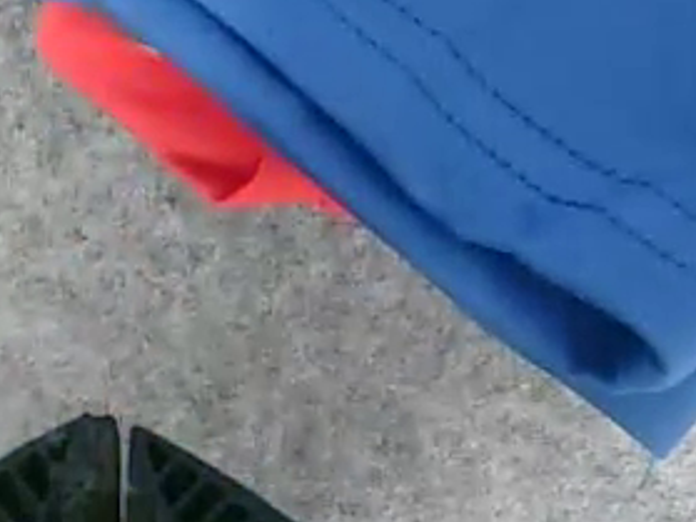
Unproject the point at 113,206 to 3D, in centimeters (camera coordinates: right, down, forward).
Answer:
(-4.6, -1.1, 21.8)

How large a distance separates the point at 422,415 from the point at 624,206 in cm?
11.1

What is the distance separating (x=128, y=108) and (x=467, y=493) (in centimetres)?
12.3

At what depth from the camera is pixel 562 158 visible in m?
0.147

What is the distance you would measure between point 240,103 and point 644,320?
5.6 centimetres

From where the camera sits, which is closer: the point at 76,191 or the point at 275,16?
the point at 275,16

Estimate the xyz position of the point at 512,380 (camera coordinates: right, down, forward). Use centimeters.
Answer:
(3.4, 2.5, 24.6)

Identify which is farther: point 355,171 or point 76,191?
point 76,191

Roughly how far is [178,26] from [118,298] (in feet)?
0.311

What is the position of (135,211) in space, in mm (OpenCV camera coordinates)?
(-41, -10, 219)

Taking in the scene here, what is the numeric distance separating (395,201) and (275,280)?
3.20 inches

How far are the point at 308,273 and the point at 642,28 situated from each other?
0.324ft

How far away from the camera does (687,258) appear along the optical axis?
0.465 ft

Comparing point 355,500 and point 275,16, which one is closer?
point 275,16

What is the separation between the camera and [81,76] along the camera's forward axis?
0.183 metres

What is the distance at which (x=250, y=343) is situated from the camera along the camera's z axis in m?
0.234

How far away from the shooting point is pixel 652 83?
14.6cm

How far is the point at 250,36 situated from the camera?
142mm

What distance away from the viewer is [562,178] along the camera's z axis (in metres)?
0.146

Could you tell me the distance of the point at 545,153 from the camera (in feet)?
0.481

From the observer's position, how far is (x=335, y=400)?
24.2 centimetres
